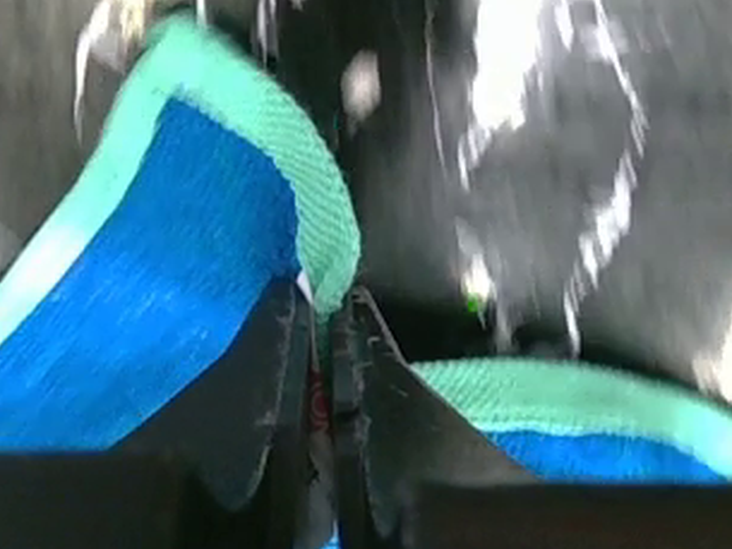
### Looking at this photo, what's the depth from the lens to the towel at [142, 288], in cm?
15.6 cm

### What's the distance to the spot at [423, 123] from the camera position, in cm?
14.6 cm

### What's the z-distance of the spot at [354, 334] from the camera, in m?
0.113 m

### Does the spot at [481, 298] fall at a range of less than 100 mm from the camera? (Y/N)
N

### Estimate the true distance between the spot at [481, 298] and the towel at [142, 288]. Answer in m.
0.060 m

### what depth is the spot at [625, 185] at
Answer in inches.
6.1 in

